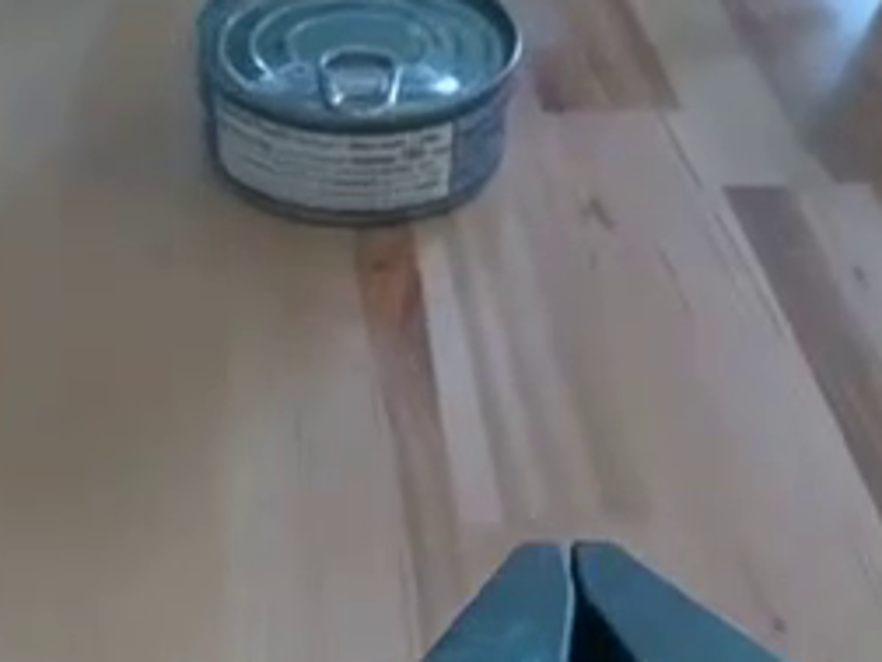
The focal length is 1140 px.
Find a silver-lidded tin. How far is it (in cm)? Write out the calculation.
Position in the image: (362, 47)
Edges: (204, 91), (509, 91)
Span in pixels = 509 - 204 = 305 px
Real span ~ 7.7 cm
Distance from the camera = focal length * real span / span in pixels = 1140 * 7.7 / 305 = 28.8 cm
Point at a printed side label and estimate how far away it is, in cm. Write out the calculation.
Position in the image: (323, 169)
Edges: (216, 148), (450, 174)
Span in pixels = sqrt((450 - 216)**2 + (174 - 148)**2) = 235 px
Real span ~ 6.1 cm
Distance from the camera = focal length * real span / span in pixels = 1140 * 6.1 / 235 = 29.6 cm
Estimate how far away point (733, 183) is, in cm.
31.8
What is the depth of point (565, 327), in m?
0.270
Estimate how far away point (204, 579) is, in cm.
21.2
